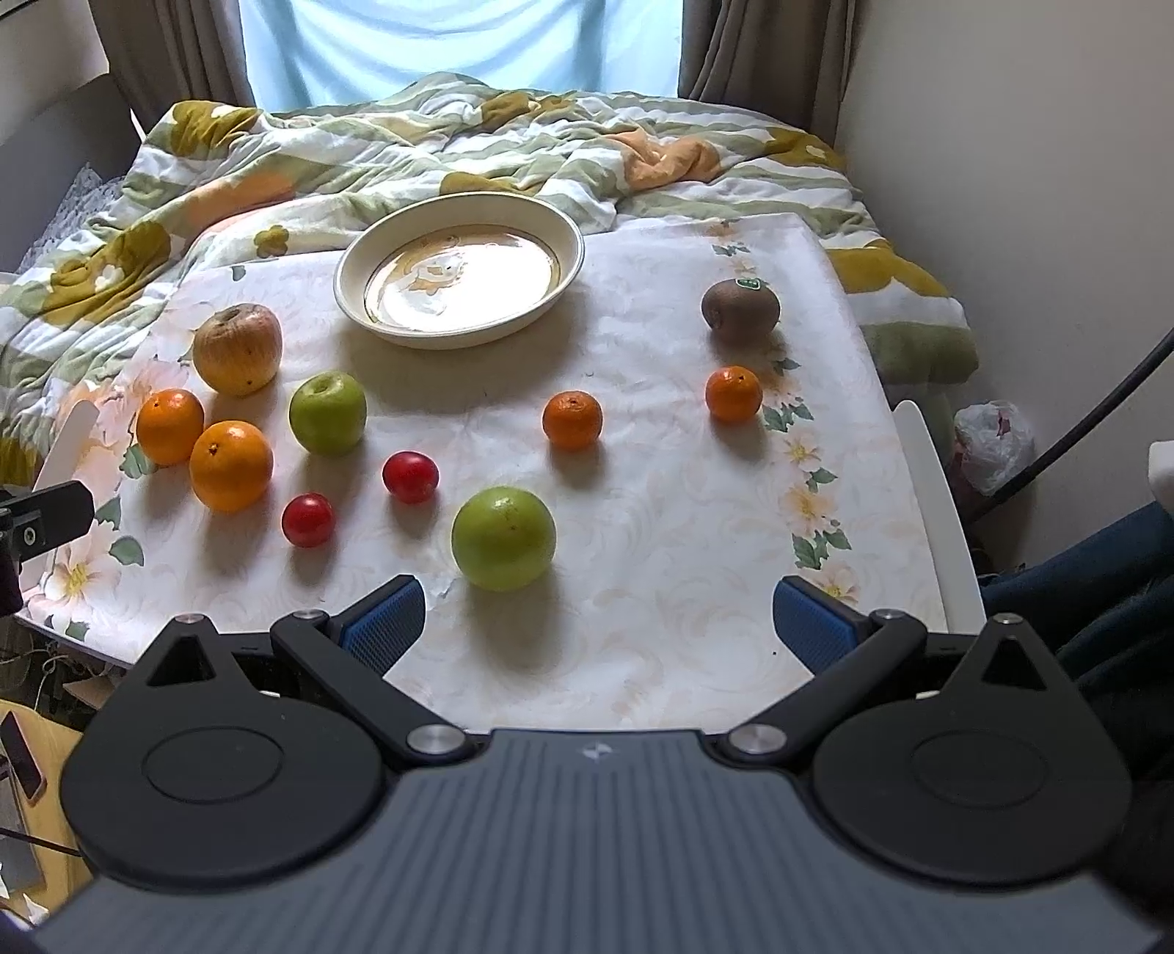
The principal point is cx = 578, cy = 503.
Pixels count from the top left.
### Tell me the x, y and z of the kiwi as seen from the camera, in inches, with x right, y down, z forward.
(4.0, -3.9, 14.4)

